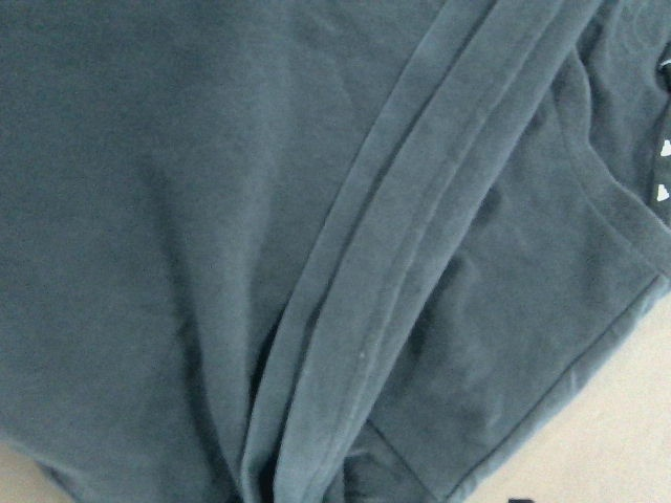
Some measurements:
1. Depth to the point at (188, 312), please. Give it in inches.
About 5.8 inches.
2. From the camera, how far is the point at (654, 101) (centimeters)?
Roughly 20.6 centimeters from the viewpoint.
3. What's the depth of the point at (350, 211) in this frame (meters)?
The depth is 0.167 meters.
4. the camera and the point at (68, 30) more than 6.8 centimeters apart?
Yep
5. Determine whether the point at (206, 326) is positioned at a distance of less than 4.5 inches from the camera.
Nope
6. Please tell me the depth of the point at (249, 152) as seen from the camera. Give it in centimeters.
Depth: 15.6 centimeters.
